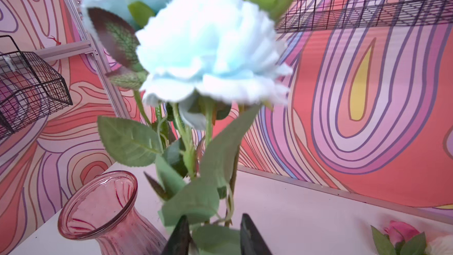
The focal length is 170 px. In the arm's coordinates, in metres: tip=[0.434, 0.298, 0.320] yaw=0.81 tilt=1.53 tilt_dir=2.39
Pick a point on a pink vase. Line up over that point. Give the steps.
Pink vase: at (134, 253)
Spot straight below the gripper: (209, 224)
Error right in the image ~ -0.140 m
Error up in the image ~ 0.083 m (measured parallel to the ground, though from here the point appears below the landing spot)
Image right, in the arm's axes = (cos(yaw), sin(yaw)) = (cos(0.81), sin(0.81)) = (0.689, 0.724)
Image up, in the arm's axes = (-sin(yaw), cos(yaw)) = (-0.724, 0.689)
Move = error right * image right + error up * image up = -0.140 * (0.689, 0.724) + 0.083 * (-0.724, 0.689) = (-0.157, -0.044) m
Target = tip + move = (0.434, 0.298) + (-0.157, -0.044) = (0.277, 0.254) m
Length of the move = sqrt((-0.157)**2 + (-0.044)**2) = 0.163 m
Lined up to begin with (within 0.02 m)? 0.163 >= 0.02, so no
